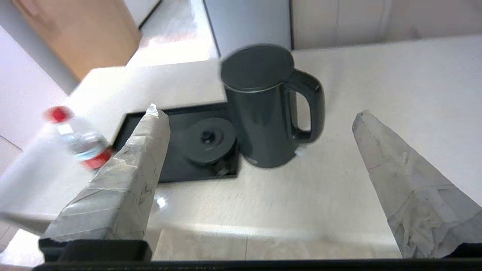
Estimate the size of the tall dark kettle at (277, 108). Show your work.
Physical size: about 22.6 cm
Edge pixels: (261, 44), (291, 158)
Size in pixels = sqrt((291 - 261)^2 + (158 - 44)^2) = 118 px
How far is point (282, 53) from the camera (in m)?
0.39
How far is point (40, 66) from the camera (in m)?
1.72
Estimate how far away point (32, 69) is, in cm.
167.3
